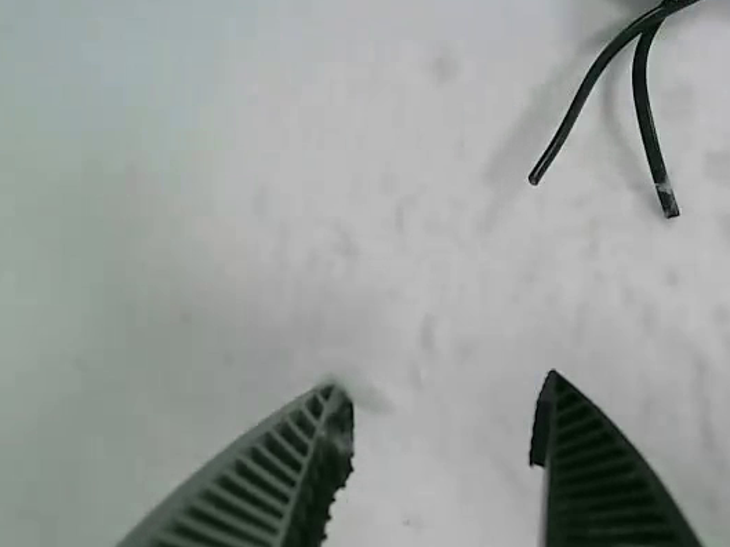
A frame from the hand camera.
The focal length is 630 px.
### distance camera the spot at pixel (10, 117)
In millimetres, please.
About 237 mm.

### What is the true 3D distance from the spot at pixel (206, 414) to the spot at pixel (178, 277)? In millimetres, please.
About 47 mm.

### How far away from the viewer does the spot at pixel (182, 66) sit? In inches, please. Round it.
About 9 in.

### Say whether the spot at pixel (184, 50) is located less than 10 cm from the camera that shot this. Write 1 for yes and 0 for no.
0

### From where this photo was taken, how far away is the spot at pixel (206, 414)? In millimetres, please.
About 204 mm.

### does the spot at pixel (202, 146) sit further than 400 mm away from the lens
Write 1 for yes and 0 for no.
0

